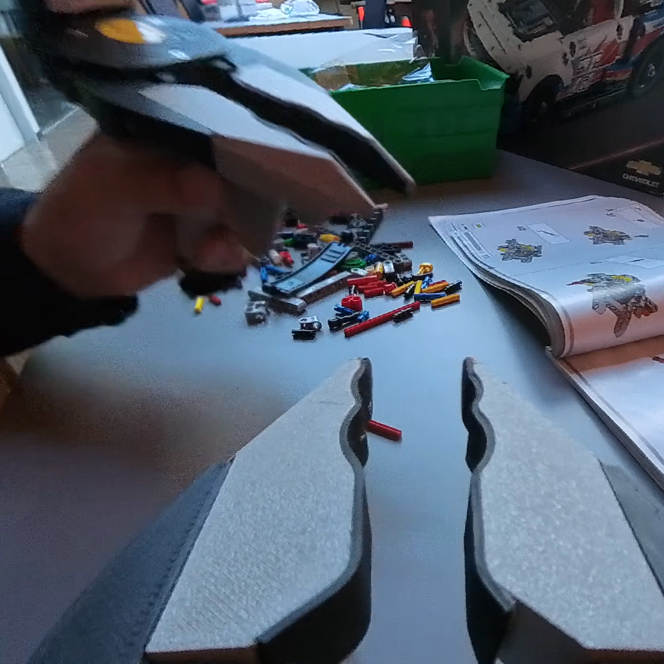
Depth estimate for point (589,626), please.
(1) 1.4 in
(2) 2.2 in
Answer: (2)
Which is at less depth: point (40,400) or point (632,216)?
(1) point (40,400)
(2) point (632,216)
Answer: (1)
Estimate the camera's range to point (38,400).
(1) 13.6 in
(2) 9.1 in
(3) 30.0 in
(4) 20.2 in
Answer: (1)
How much distance separates the camera from point (27,394)?
(1) 26.1 in
(2) 93.4 in
(3) 49.4 in
(4) 13.8 in
Answer: (4)
Compute the norm of the vector from point (27,394) to point (217,18).
(1) 96.4 in
(2) 55.8 in
(3) 166.4 in
(4) 32.3 in
Answer: (3)
Where along the depth axis is point (91,96), counting from the camera?
(1) 14.6 in
(2) 5.5 in
(3) 9.0 in
(4) 23.7 in
Answer: (3)
Depth to point (217,18), please.
(1) 270.3 in
(2) 91.4 in
(3) 465.0 in
(4) 157.2 in
Answer: (4)
Roughly how far is point (632,216) from point (40,400) in the actual scene?
(1) 36.2 in
(2) 20.0 in
Answer: (2)
